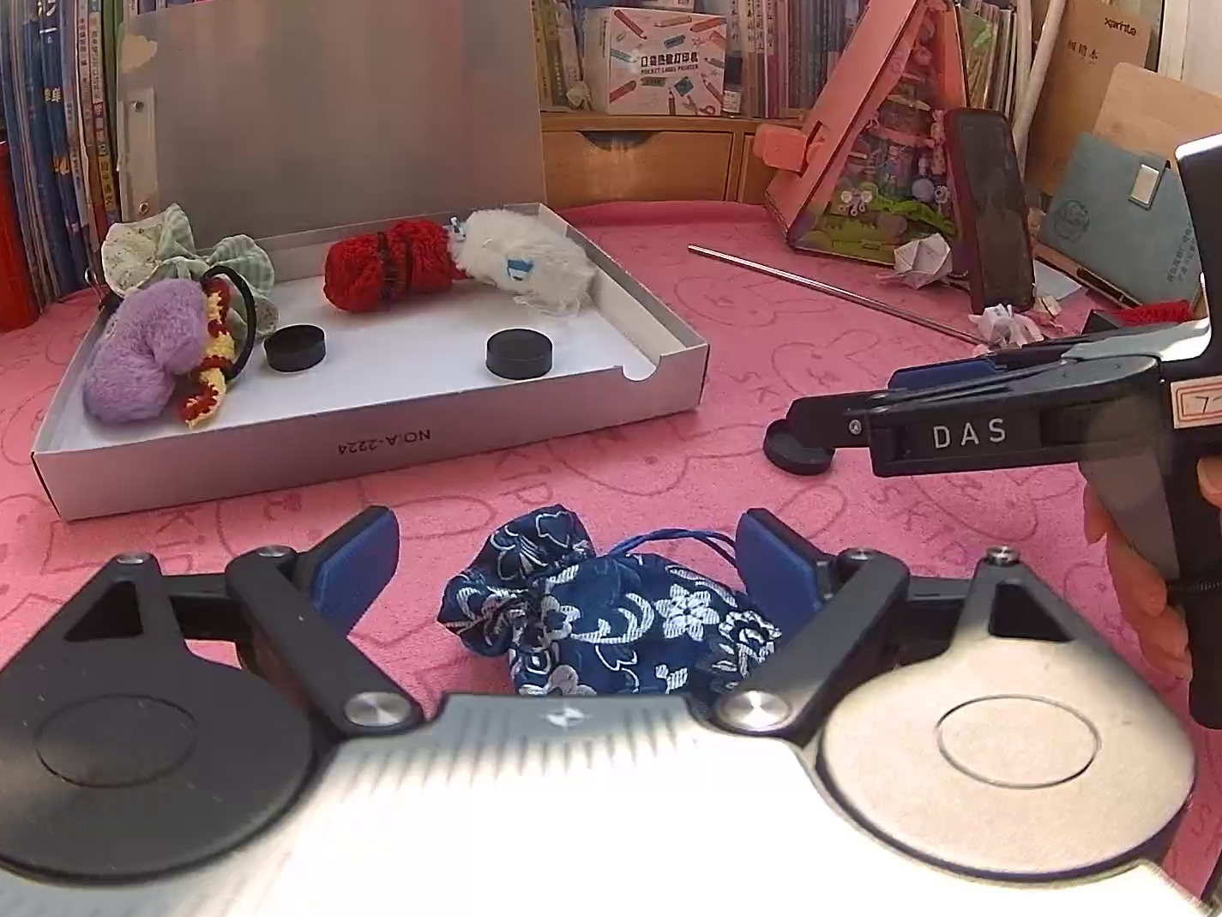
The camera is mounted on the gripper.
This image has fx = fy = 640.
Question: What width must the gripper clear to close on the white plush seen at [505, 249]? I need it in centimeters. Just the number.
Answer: 4.4

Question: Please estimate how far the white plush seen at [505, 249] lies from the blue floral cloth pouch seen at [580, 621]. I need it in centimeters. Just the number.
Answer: 24.4

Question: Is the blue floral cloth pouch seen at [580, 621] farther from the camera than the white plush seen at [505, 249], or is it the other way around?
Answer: white plush

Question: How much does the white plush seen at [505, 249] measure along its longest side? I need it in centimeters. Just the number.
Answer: 8.6

